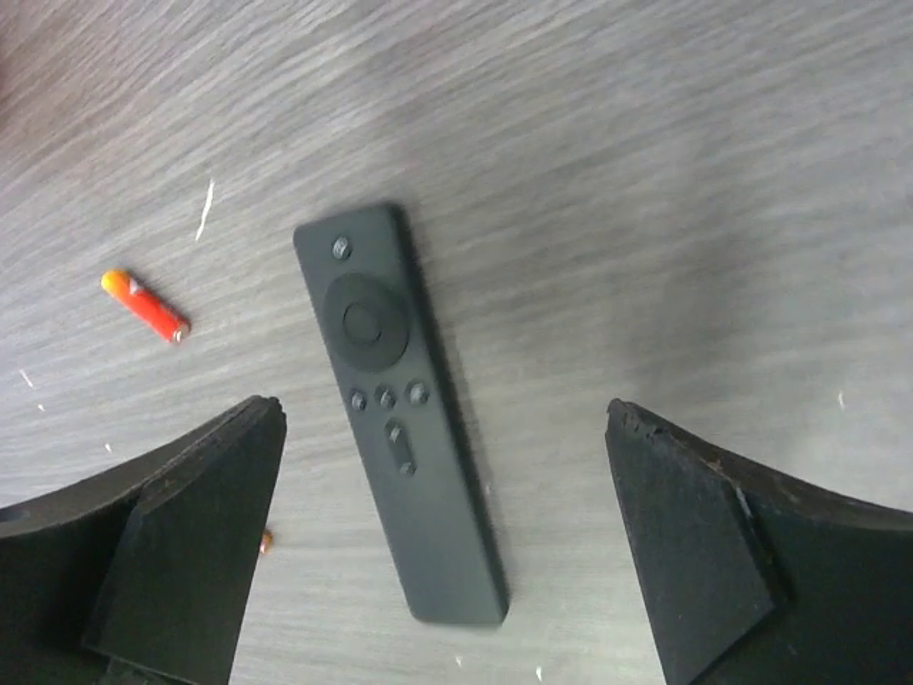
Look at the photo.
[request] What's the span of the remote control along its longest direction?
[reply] About 15.1 cm, I think.
